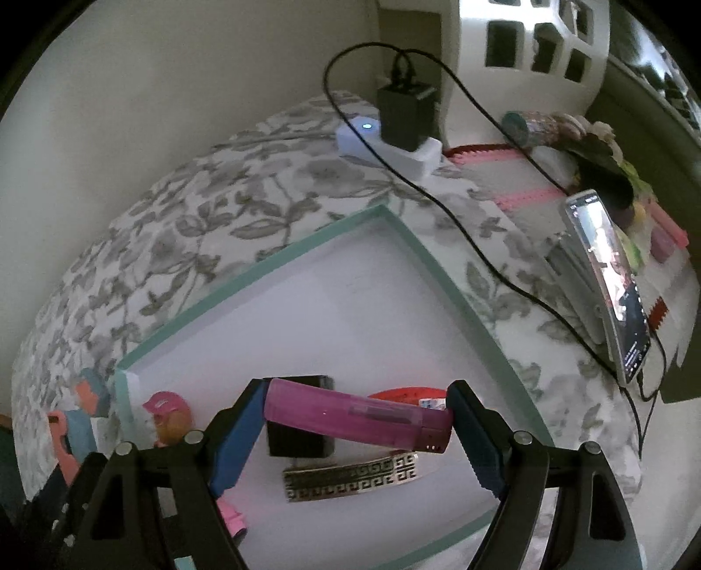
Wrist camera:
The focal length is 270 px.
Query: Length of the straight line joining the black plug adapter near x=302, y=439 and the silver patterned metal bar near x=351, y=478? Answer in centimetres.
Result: Approximately 3.7 centimetres.
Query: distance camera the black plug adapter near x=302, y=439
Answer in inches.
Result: I'd say 5.7 inches.
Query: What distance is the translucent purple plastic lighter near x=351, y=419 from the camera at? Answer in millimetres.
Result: It's 96 millimetres away.
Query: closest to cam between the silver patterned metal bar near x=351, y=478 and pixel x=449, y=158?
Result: The closer one is the silver patterned metal bar near x=351, y=478.
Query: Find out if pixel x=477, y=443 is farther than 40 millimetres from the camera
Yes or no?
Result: Yes
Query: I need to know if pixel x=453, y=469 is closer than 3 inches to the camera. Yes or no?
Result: No
